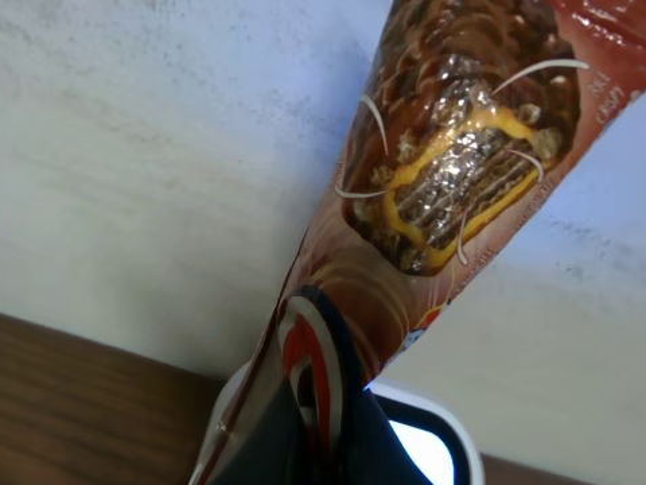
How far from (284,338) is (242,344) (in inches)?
4.32

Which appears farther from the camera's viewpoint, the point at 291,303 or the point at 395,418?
the point at 395,418

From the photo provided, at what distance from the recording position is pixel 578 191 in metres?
0.140

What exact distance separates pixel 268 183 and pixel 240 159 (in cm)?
1.2

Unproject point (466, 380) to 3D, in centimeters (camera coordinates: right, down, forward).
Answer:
(6.4, 6.2, 19.6)

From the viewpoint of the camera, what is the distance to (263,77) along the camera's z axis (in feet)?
0.407

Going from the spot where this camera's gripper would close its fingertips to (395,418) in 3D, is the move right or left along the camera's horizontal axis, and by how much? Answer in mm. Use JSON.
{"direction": "right", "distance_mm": 24}

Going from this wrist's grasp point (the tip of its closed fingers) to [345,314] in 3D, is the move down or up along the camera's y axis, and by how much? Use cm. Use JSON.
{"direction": "up", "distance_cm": 2.1}

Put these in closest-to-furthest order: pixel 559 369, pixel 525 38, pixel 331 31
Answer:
pixel 525 38 < pixel 331 31 < pixel 559 369

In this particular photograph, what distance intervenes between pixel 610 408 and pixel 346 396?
0.192 metres

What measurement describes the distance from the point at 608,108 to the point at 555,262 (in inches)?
3.83

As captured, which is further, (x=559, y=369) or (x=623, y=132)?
(x=559, y=369)

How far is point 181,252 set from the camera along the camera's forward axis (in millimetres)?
162

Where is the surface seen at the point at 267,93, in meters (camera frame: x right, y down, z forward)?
(-0.016, -0.043, 0.127)

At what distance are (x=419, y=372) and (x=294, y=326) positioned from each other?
0.415 feet

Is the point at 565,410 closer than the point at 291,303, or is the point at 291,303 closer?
the point at 291,303

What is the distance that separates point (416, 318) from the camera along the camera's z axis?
0.079 metres

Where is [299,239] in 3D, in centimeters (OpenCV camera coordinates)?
(-0.8, -0.1, 15.6)

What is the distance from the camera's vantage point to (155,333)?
7.50 inches

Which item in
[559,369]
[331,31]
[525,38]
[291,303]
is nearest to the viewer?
[525,38]

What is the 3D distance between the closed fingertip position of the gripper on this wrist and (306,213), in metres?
0.070

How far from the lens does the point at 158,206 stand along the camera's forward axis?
0.151 metres

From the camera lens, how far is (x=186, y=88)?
0.127m

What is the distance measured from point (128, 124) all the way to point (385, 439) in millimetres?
119

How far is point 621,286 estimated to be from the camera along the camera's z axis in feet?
0.527

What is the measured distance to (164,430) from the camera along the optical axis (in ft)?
0.612

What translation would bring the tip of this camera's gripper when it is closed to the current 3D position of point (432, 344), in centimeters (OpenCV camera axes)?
(4.8, 0.9, 8.8)
